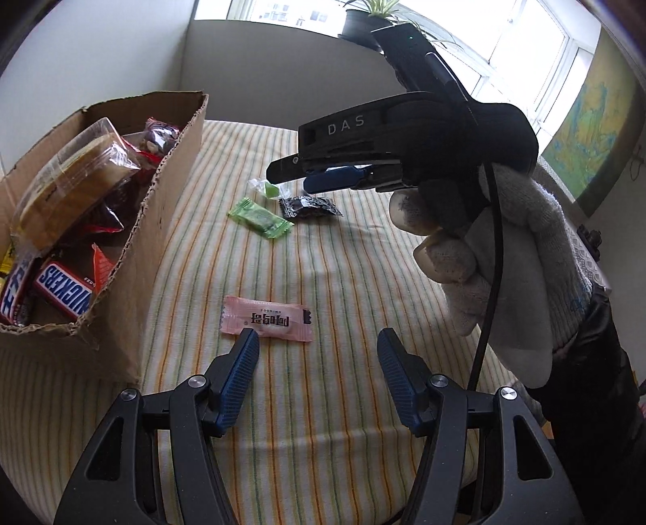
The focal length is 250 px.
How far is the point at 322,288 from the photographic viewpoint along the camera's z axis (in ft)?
0.518

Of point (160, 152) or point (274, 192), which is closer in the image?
point (160, 152)

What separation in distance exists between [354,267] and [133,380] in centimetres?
15.6

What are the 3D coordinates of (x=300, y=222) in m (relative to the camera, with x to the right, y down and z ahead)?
(-0.015, -0.036, 0.195)

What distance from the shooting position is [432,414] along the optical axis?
2.57 inches

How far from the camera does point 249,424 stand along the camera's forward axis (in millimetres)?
96

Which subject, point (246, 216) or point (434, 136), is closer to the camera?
point (434, 136)

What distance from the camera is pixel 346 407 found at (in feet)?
0.374

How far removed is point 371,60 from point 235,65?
1.261ft

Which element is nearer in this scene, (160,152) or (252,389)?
(252,389)

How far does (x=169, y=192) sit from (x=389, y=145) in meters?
0.124

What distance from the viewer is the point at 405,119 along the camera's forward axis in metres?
0.090

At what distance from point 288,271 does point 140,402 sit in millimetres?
116

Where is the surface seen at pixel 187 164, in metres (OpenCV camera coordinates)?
(-0.106, -0.084, 0.169)

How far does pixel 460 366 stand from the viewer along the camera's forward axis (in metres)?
0.149

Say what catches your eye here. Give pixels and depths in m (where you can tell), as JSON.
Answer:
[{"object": "wrapped cake", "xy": [68, 189]}, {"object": "potted plant", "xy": [363, 20]}, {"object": "black candy", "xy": [308, 207], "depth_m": 0.196}, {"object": "pink candy", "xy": [266, 323], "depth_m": 0.128}]

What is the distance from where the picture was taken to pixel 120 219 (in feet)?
0.403

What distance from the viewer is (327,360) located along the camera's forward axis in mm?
128
